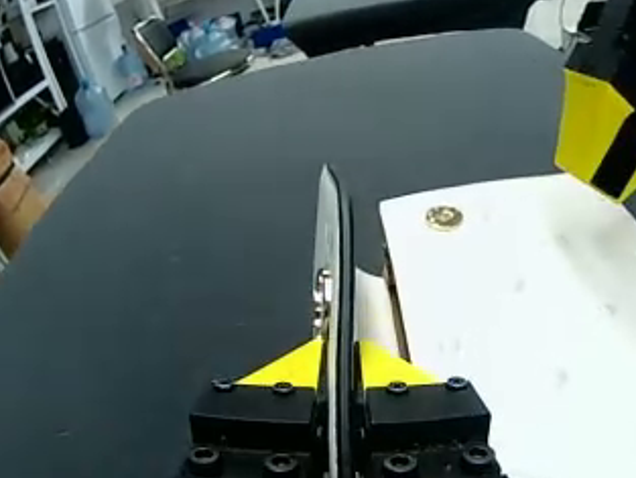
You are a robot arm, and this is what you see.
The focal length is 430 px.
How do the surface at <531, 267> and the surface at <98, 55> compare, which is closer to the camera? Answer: the surface at <531, 267>
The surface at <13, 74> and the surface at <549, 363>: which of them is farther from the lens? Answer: the surface at <13, 74>
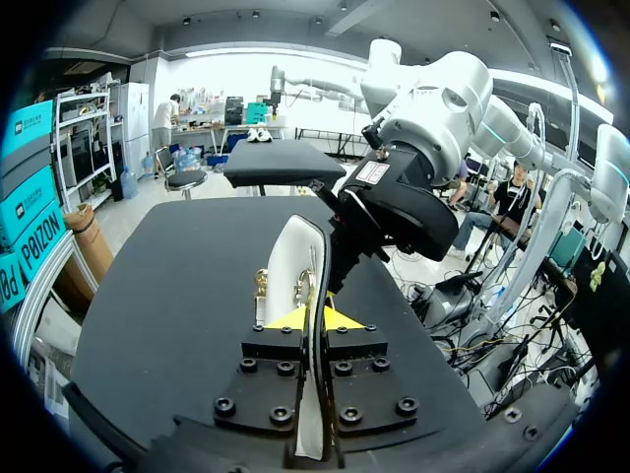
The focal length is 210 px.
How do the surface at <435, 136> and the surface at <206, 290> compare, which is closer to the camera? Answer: the surface at <435, 136>
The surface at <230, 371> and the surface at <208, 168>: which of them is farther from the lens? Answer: the surface at <208, 168>
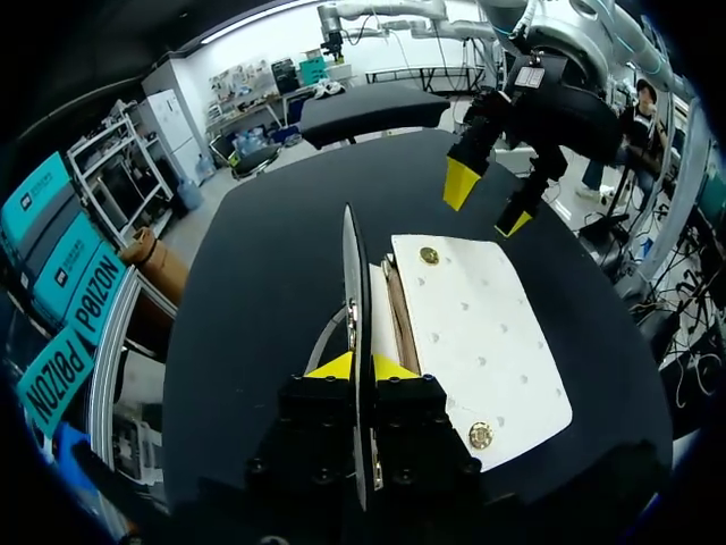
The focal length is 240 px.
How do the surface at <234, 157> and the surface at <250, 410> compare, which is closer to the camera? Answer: the surface at <250, 410>
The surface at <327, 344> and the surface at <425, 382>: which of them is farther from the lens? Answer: the surface at <327, 344>
